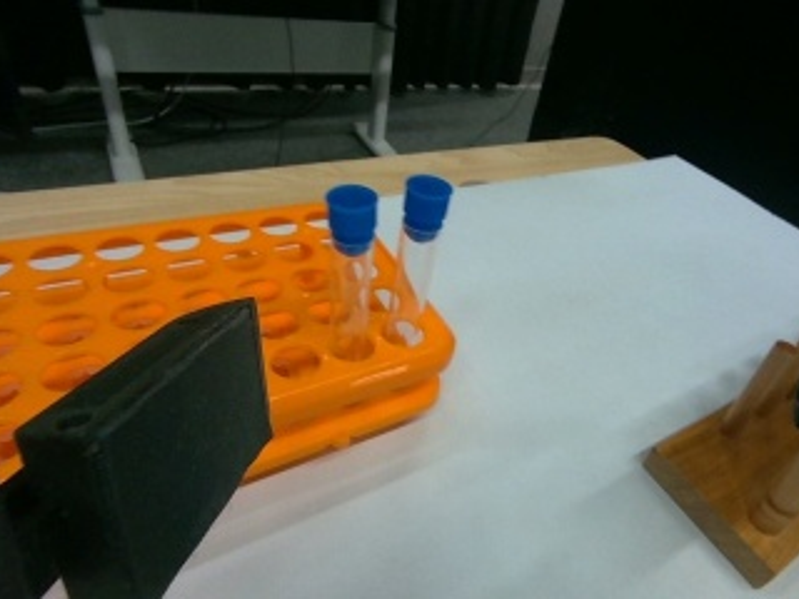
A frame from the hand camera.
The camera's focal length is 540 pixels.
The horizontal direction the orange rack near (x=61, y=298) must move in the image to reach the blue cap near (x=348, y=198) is right.
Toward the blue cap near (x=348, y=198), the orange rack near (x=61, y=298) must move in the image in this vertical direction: up.
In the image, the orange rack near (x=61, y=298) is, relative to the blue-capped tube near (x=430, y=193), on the left.
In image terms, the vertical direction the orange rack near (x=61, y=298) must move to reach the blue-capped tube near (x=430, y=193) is up.
